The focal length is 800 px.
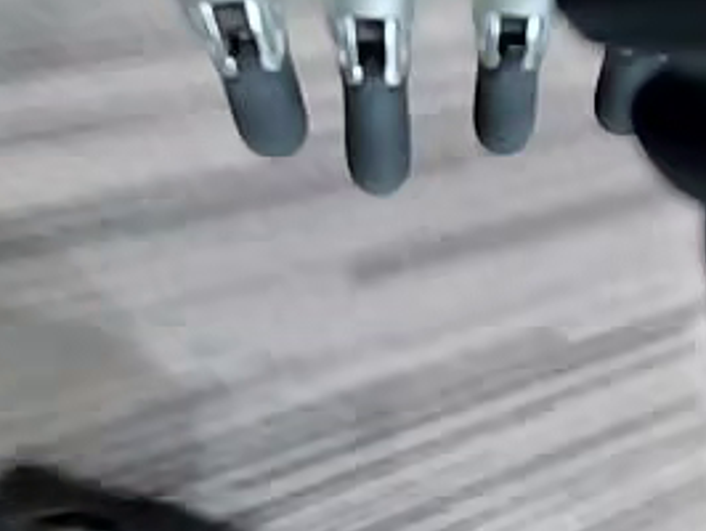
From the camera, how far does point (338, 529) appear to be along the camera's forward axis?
63.4 cm

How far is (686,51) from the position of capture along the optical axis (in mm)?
58

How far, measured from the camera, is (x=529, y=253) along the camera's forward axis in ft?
2.196

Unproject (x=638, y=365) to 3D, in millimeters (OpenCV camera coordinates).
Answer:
(262, 91, 707)

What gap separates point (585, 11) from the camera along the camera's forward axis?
6.4 cm

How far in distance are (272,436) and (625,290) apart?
1.098 ft

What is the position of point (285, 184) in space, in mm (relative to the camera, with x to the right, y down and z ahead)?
(-47, -59, 607)

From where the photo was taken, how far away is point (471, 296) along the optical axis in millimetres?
656

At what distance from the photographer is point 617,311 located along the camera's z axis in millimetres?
698

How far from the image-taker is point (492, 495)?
0.672 meters

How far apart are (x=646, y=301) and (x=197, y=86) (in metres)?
0.421

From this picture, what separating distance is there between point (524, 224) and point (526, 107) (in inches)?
18.45

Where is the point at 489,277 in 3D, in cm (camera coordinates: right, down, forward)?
(11.5, 0.9, 66.0)

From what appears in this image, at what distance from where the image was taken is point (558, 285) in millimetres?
680

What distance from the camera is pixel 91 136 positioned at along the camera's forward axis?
0.571 meters

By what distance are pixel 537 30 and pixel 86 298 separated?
1.516 feet
